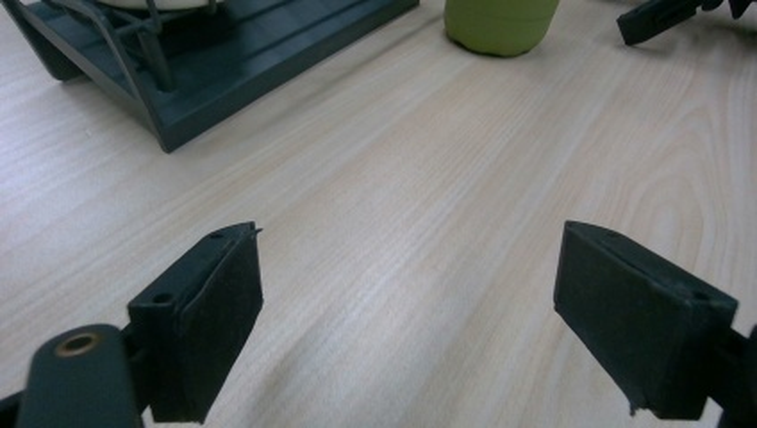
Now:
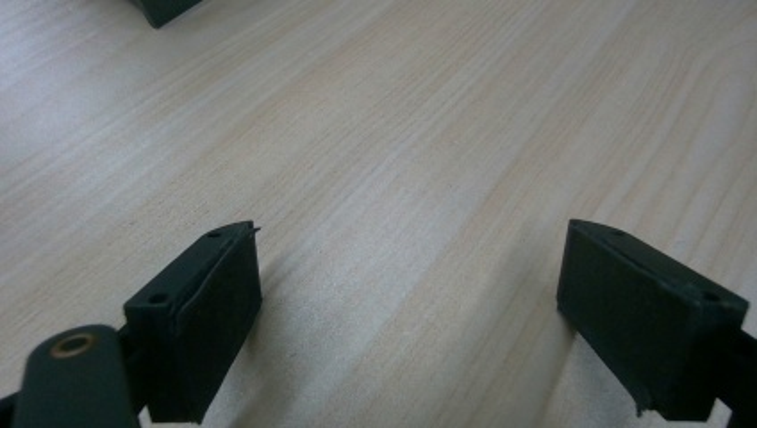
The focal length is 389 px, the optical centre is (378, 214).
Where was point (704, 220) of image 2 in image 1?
hidden
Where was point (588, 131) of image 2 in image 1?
[551, 255]
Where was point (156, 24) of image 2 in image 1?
[167, 149]
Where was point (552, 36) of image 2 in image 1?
[516, 168]
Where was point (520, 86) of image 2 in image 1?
[491, 213]
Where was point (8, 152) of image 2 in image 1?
[18, 274]
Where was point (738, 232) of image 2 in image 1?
hidden
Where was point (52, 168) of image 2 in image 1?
[61, 290]
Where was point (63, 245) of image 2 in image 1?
hidden
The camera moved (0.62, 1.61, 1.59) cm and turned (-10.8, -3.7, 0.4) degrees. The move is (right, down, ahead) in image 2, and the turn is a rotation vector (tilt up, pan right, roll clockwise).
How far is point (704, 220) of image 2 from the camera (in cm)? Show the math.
Same point in image 1: hidden, so can't triangulate
Estimated depth: about 11.5 cm
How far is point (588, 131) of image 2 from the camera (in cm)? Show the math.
Same point in image 1: (551, 255)
Lens distortion: small
Without the rotation = (551, 255) rotated by (10.8, 3.7, -0.4) degrees = (582, 180)
Disparity in y = 180 - 131 = 49 px
Pixels from centre = 180 - 214 = -34 px
Depth = (focal length * move down - pixels from centre * move ahead) / disparity = (389 * 1.61 - (-34) * 1.59) / 49 = (626.29 - (-54.06)) / 49 = 680.35 / 49 = 13.9 cm
